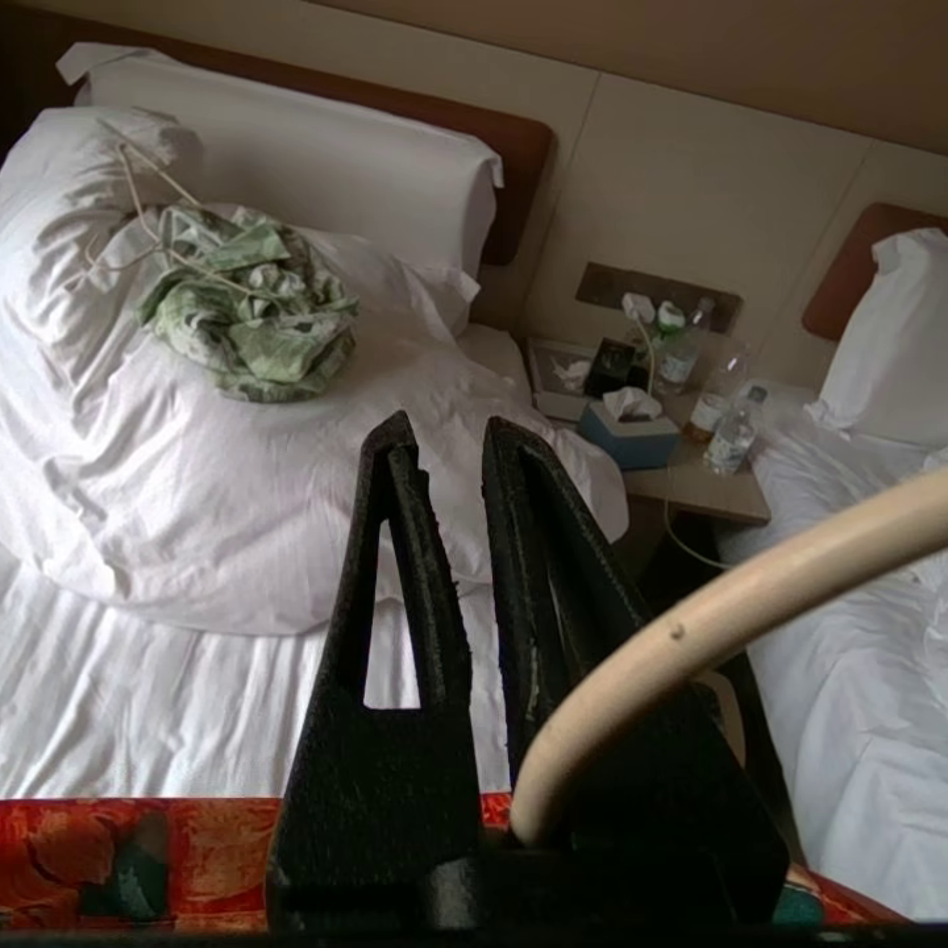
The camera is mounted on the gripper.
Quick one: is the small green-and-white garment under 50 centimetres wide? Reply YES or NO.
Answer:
YES
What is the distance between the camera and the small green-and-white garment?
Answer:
100.7 centimetres
